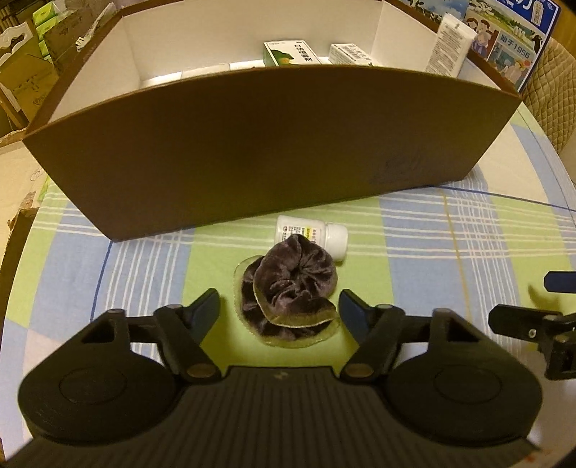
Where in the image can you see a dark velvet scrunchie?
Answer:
<292, 284>
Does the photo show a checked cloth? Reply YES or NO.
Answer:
NO
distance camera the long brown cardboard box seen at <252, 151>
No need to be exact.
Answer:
roughly 0.14 m
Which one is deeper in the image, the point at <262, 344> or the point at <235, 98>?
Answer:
the point at <262, 344>
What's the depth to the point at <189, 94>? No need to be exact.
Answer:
roughly 0.10 m
